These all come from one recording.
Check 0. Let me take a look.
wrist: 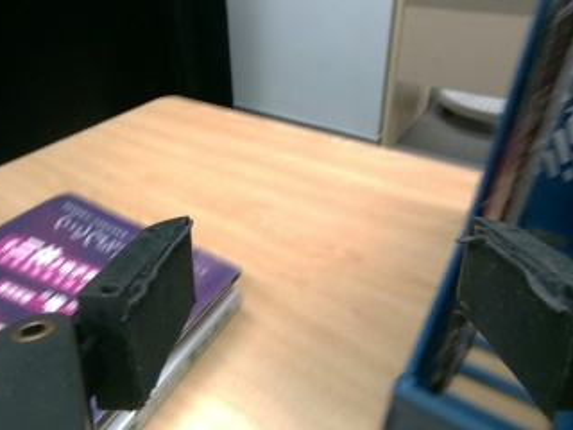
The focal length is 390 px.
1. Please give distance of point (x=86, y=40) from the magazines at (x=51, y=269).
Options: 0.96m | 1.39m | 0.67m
1.39m
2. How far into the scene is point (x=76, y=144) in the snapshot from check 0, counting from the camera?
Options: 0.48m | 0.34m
0.48m
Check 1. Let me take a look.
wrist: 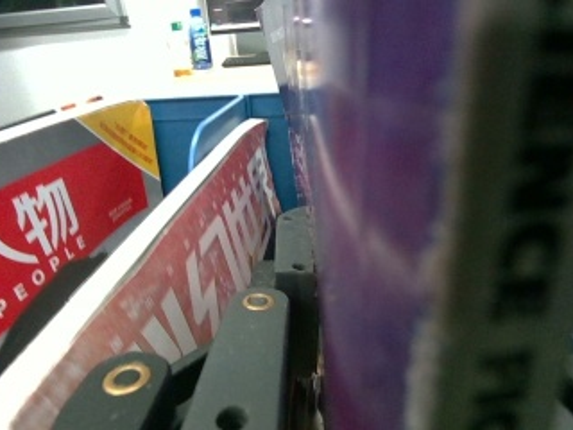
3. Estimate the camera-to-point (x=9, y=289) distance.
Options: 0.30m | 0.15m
0.15m
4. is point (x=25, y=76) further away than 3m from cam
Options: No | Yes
No
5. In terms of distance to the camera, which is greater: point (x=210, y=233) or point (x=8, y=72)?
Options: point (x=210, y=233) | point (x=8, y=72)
point (x=8, y=72)
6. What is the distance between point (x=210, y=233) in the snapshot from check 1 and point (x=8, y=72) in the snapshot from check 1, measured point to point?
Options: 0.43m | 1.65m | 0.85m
1.65m
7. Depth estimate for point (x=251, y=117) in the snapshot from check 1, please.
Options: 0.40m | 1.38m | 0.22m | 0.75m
0.22m
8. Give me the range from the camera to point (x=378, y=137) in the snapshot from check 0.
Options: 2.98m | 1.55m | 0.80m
1.55m
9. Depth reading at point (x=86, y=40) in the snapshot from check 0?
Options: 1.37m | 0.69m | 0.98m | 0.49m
1.37m
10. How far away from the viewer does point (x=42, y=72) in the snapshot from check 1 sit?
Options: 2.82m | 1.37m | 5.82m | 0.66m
1.37m
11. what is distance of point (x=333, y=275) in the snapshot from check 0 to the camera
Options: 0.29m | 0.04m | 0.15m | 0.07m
0.29m
